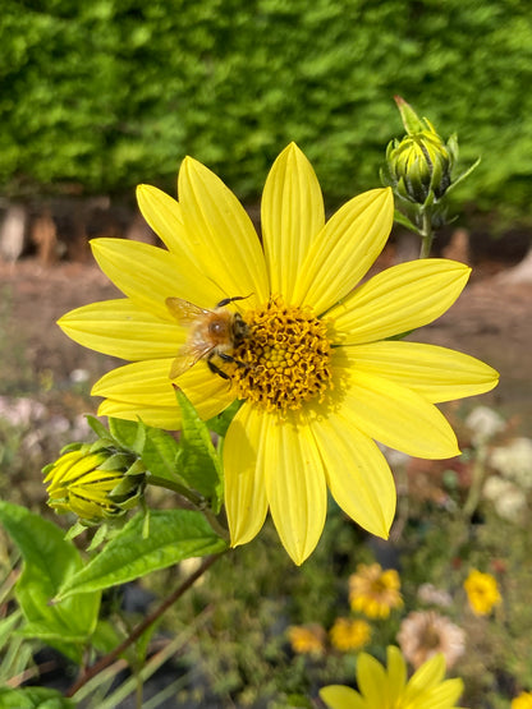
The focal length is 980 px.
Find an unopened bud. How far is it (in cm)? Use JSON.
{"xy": [418, 160], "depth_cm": 16.5}
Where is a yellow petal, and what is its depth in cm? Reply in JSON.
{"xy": [289, 217], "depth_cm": 16.7}
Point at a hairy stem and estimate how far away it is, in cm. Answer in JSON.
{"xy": [142, 626], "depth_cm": 17.9}
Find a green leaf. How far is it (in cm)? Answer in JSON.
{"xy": [146, 551], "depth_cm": 16.5}
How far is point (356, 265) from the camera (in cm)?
16.8
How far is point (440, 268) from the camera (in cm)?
16.1
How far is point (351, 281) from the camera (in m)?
0.170
